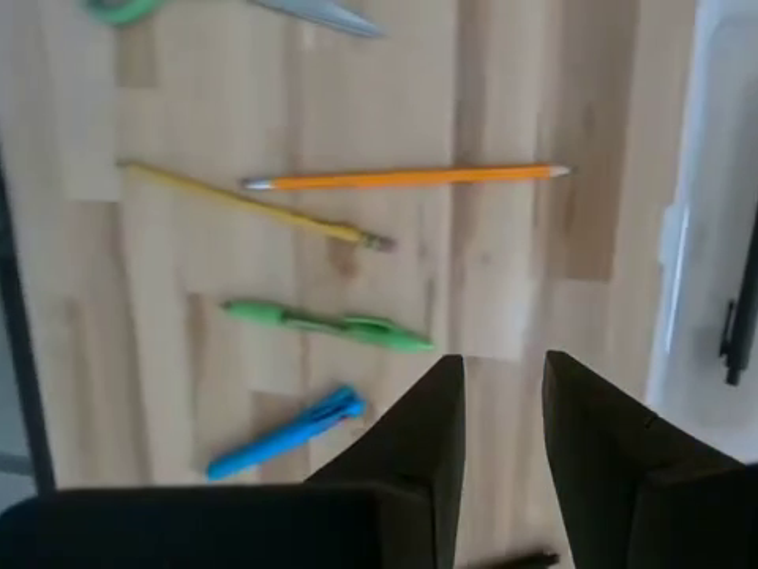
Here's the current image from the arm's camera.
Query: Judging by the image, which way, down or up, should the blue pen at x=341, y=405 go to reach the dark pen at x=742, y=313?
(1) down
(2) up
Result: 2
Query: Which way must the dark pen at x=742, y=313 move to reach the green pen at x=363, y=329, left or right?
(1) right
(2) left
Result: 2
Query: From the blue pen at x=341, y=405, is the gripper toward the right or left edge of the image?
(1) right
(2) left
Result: 1
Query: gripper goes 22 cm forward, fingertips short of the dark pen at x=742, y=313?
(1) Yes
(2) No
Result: 2
